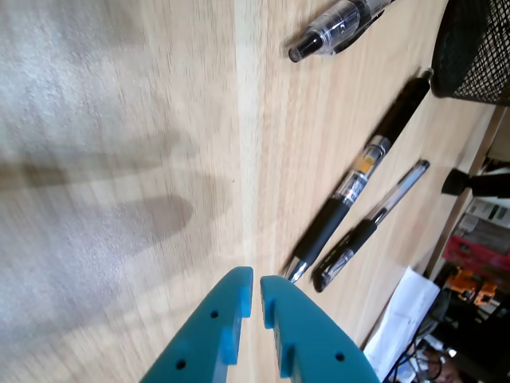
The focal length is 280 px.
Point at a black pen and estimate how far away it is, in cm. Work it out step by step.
Location: (333, 211)
Edge pixels: (351, 169), (368, 180)
Span in pixels = sqrt((368 - 351)**2 + (180 - 169)**2) = 20 px
Real span ~ 1.4 cm
Depth = focal length * real span / span in pixels = 280 * 1.4 / 20 = 19.6 cm
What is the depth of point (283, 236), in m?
0.194
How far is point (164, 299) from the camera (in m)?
0.152
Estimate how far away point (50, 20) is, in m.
0.080
